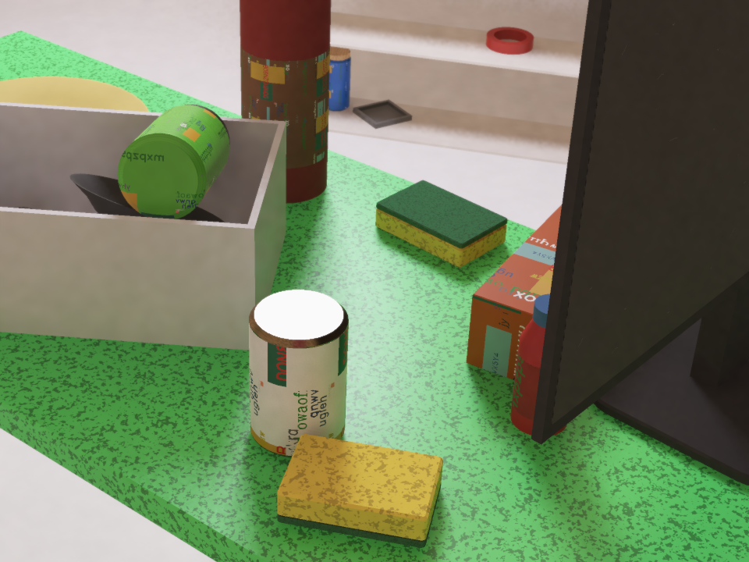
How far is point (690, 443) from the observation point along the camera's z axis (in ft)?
3.37

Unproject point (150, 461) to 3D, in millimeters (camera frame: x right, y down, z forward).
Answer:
(-169, 136, 1000)

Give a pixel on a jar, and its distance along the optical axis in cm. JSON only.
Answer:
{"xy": [174, 161], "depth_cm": 108.0}

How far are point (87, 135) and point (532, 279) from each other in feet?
1.46

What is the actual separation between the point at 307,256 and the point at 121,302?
215 millimetres

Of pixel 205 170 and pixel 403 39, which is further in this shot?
pixel 403 39

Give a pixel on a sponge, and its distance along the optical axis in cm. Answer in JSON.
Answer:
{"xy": [360, 490], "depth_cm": 93.9}

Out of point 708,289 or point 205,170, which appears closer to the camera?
point 708,289

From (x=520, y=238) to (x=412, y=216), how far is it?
113 mm

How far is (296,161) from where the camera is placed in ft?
4.34

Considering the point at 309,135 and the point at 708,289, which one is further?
the point at 309,135

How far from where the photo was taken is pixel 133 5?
3.82 meters

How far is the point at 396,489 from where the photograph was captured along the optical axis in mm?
942

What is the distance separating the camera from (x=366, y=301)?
3.929 feet

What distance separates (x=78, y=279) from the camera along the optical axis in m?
1.10

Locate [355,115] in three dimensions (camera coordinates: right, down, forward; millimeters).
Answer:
(-47, -405, 3239)

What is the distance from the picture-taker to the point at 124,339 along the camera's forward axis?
113.0 centimetres

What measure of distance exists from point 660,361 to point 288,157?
0.43m

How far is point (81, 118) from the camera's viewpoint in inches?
48.72
